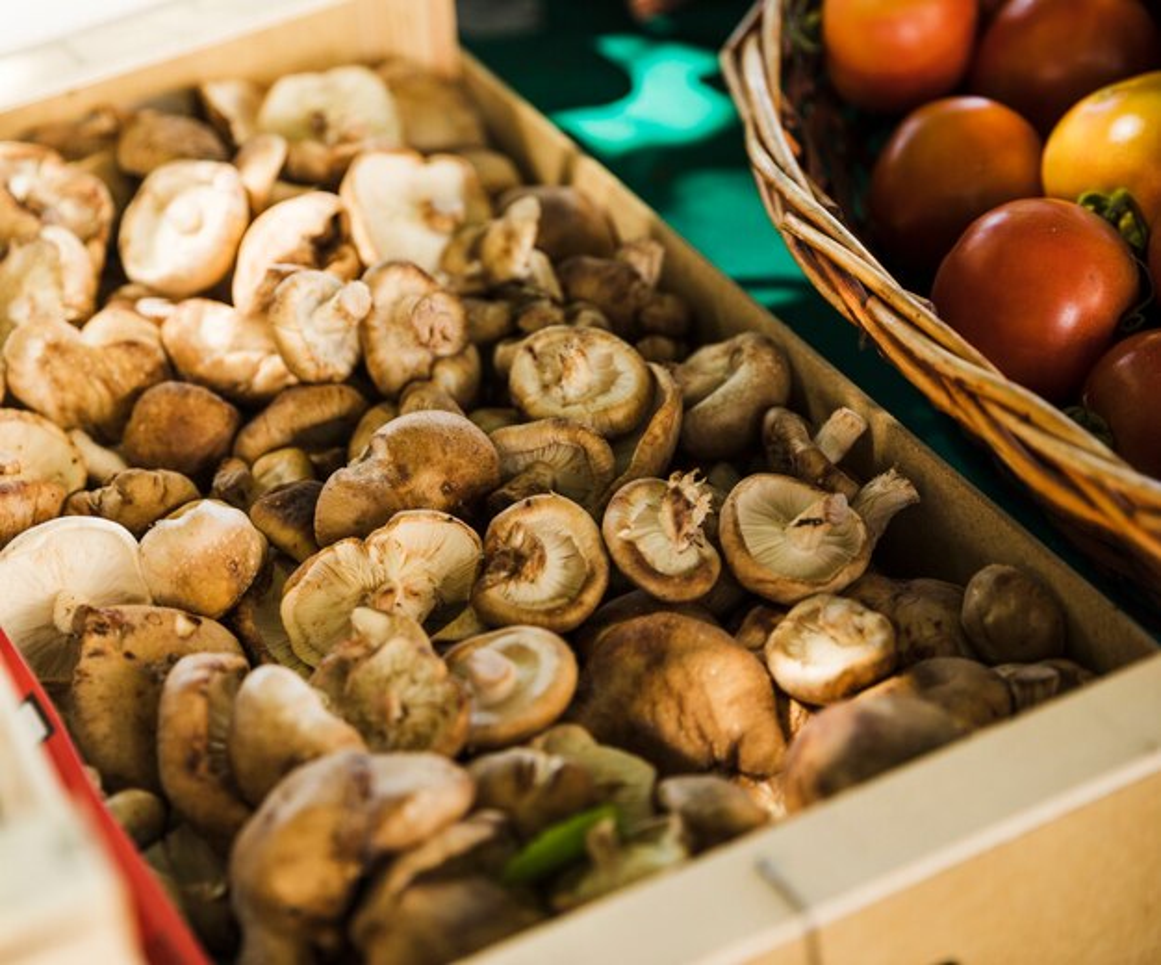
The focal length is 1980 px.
Query: Say which is nearer to the lens: the mushroom cap at <334, 839> or the wooden crate side panel at <822, 386>. Use a full sentence.
Result: Between the mushroom cap at <334, 839> and the wooden crate side panel at <822, 386>, the one more in the foreground is the mushroom cap.
Query: What's the distance to the cracked mushroom cap at <681, 698> from the camera position? Use a full sentence.
Result: The camera is separated from the cracked mushroom cap at <681, 698> by 631 millimetres.
Query: From the camera, how far is the surface at <436, 485>? Use a full sentence.
Result: The surface at <436, 485> lies at roughly 694 millimetres from the camera.
Query: What is the distance between the camera and the mushroom stem at <883, 501>? Use a full sentence.
Result: The camera is separated from the mushroom stem at <883, 501> by 695 millimetres.
